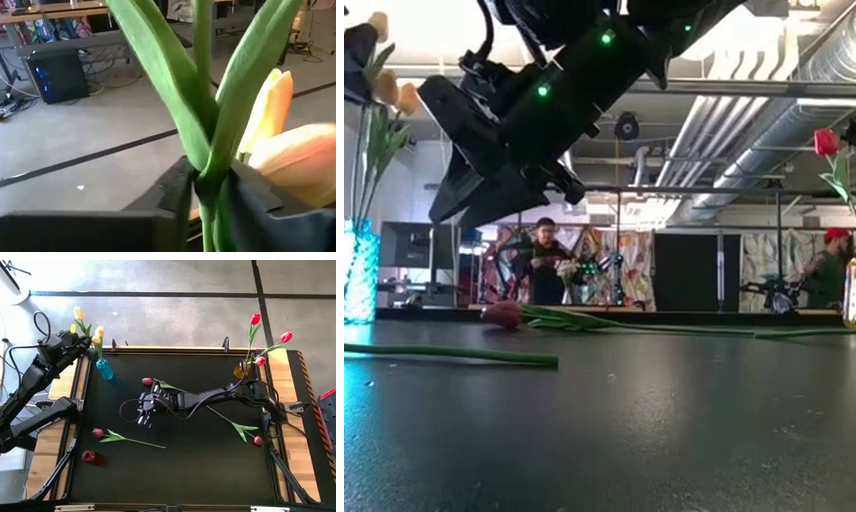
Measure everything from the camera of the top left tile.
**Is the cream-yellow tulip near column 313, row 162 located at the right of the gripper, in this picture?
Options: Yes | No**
Yes

